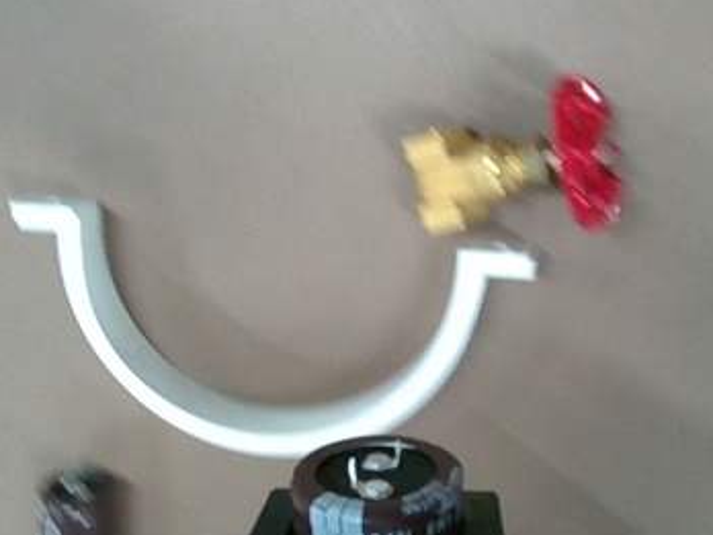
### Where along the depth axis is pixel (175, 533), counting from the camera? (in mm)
367 mm

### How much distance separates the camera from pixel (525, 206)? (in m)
0.30 m

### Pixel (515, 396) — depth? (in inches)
13 in

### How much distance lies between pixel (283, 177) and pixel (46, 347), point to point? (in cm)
13 cm

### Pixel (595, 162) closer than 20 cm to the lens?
no

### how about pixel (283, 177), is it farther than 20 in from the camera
no

